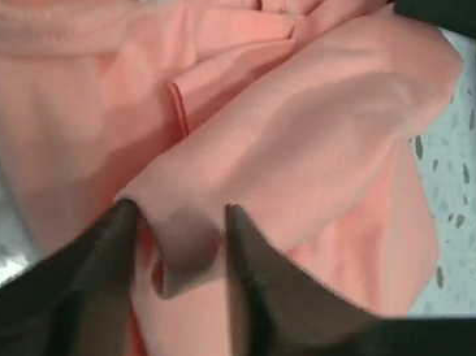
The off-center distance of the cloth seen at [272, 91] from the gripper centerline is 1.4 in right.
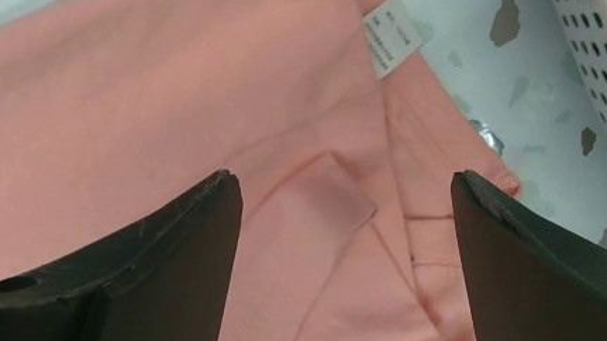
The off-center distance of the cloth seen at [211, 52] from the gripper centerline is 2.2 in left.
